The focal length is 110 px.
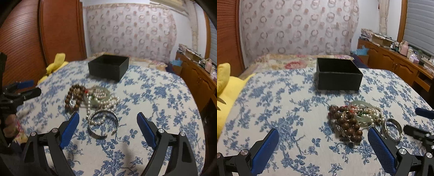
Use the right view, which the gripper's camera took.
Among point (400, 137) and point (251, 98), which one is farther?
point (251, 98)

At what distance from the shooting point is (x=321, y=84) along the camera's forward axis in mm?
307

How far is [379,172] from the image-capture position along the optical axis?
0.129 metres

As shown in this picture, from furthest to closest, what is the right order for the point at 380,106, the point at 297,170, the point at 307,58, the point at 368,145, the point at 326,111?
the point at 307,58
the point at 380,106
the point at 326,111
the point at 368,145
the point at 297,170

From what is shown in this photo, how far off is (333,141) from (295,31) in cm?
209.2

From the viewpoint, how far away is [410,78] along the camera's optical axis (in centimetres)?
112.0

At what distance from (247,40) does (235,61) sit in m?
1.135

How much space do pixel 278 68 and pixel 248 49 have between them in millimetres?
1333

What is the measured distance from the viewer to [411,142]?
17.6 cm

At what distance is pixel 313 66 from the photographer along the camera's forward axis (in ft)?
3.899

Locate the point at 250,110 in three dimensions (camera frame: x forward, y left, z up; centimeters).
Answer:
(22.5, 18.6, -5.1)

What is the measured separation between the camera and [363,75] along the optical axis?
432 mm

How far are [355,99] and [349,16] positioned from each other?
85.86 inches

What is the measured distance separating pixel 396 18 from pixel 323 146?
2387mm

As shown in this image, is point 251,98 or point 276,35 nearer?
point 251,98

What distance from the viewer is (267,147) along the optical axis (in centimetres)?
7.5

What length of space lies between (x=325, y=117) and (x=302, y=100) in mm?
80

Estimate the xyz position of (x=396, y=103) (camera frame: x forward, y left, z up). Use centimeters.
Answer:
(29.5, -22.3, -4.4)

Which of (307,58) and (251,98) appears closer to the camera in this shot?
(251,98)

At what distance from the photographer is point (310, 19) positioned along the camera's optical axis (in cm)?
177.3

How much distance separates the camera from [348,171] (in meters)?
0.135

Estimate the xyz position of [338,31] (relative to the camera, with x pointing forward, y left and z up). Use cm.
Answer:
(200.5, -26.9, 114.3)

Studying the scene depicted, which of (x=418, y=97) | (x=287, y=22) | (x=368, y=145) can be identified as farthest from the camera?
(x=287, y=22)
